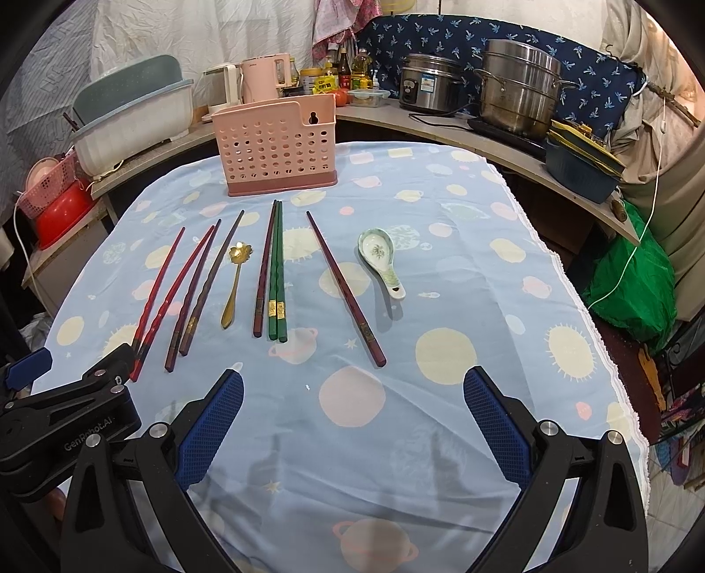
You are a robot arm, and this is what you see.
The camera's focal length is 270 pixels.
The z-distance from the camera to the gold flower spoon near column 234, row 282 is 0.27 m.
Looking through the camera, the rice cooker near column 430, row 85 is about 0.77 m away.
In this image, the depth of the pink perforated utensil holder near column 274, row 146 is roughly 0.35 m.
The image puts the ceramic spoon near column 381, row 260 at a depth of 0.29 m.
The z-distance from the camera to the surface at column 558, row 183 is 0.50 m.
